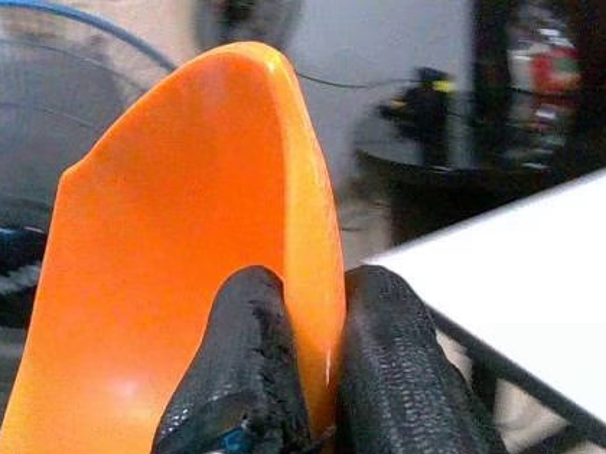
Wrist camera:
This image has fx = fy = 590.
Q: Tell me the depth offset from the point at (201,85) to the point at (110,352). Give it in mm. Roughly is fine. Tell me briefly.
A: 50 mm behind.
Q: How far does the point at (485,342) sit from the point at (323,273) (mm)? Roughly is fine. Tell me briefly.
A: About 308 mm apart.
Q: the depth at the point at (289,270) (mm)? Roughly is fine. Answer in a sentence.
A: The camera is 79 mm from the point at (289,270).
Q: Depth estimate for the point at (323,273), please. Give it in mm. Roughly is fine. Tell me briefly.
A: Approximately 77 mm.
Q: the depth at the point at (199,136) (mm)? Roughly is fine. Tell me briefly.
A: Estimated at 141 mm.
